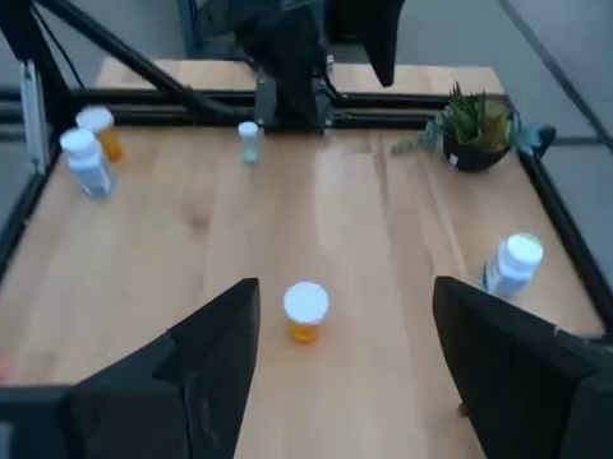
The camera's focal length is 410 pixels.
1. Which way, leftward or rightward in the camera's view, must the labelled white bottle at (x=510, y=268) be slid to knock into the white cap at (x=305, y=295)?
leftward
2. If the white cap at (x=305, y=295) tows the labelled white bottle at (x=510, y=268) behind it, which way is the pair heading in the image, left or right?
left
